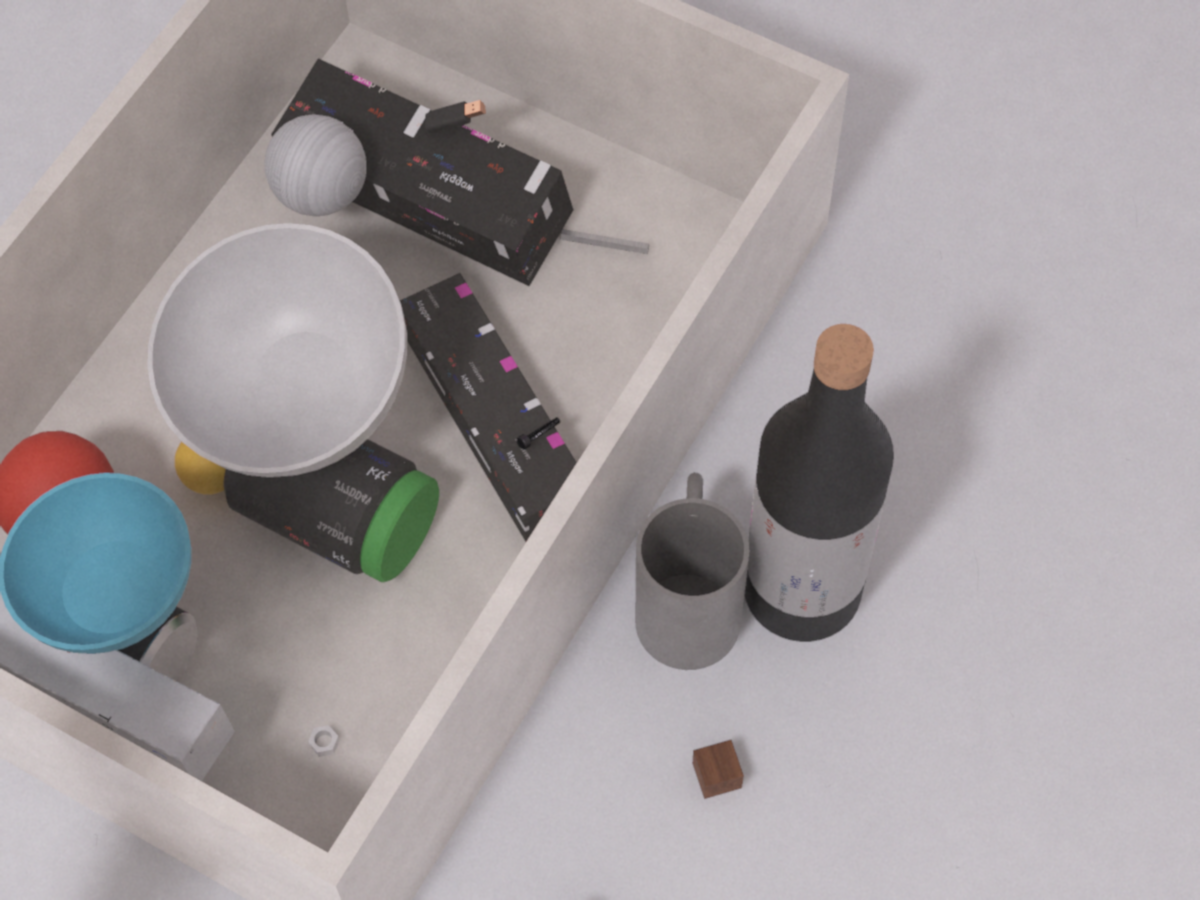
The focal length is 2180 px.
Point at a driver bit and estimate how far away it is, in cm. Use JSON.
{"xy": [604, 241], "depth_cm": 150.6}
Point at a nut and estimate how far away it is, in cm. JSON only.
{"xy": [320, 733], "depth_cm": 134.2}
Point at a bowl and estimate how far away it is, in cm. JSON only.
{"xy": [278, 350], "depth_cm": 136.9}
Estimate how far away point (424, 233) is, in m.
1.510
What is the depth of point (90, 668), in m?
1.259
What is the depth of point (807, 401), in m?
1.174
